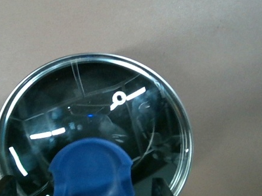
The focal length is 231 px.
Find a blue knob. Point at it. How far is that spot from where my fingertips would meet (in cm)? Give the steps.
Where the fingertips would meet: at (84, 190), depth ≈ 16.4 cm
Blue knob: at (91, 179), depth ≈ 15.3 cm
Forward = object depth - fingertip depth = 15.3 - 16.4 = -1.1 cm
Right of the fingertips ≈ 0.6 cm
Down from the fingertips ≈ -1.1 cm
Distance = √(forward² + right² + down²) = √((-1.1)² + 0.6² + (-1.1)²) = 1.7 cm
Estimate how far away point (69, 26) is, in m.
0.262
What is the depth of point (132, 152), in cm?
21.9
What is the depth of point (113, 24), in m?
0.261
